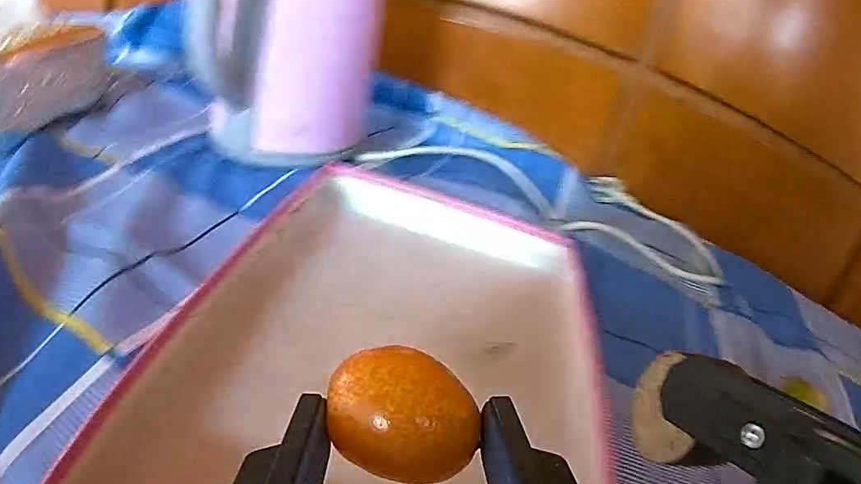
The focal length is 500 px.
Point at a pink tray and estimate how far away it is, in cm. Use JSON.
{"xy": [559, 247], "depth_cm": 34.3}
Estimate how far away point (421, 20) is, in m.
0.522
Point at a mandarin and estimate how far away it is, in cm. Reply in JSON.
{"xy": [404, 414], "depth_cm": 11.0}
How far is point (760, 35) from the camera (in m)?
0.403
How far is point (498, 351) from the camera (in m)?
0.277
